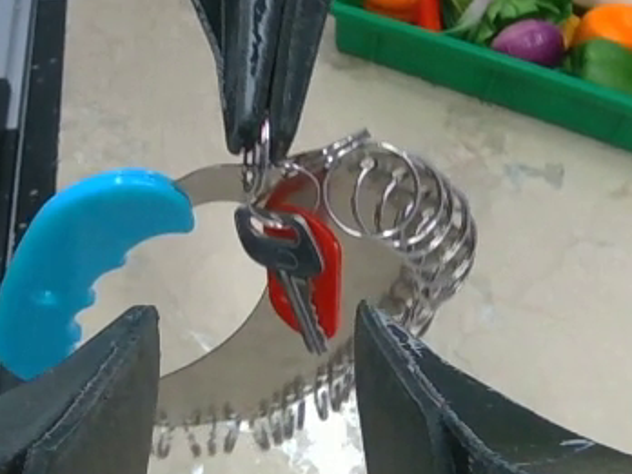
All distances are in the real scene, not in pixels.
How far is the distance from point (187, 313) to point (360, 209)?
415 millimetres

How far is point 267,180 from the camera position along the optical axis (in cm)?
15.9

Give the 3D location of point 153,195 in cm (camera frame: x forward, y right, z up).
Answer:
(16.5, -3.8, 1.0)

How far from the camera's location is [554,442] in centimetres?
8.1

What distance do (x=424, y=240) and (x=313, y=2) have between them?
0.064 metres

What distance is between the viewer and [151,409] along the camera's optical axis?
0.440 feet

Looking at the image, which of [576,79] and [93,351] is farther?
[576,79]

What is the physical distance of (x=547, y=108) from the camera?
69.8 cm

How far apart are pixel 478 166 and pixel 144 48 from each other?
37.4cm

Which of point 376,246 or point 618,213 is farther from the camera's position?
point 618,213

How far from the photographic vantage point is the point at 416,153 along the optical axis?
0.684m

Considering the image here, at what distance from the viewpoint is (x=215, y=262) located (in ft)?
1.954

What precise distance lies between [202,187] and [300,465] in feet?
1.207

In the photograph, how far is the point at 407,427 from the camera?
9.6 centimetres

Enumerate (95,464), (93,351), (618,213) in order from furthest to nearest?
1. (618,213)
2. (93,351)
3. (95,464)

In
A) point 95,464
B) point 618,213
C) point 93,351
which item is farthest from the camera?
point 618,213

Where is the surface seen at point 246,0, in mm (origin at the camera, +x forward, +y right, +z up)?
(144, -14, 48)

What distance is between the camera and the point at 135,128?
68.7cm

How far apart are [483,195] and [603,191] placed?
110 mm

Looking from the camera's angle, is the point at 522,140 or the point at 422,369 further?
the point at 522,140

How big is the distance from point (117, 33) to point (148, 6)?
59 millimetres

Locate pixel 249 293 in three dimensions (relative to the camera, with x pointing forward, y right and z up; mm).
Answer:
(578, -54, -45)

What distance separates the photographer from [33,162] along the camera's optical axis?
2.149ft
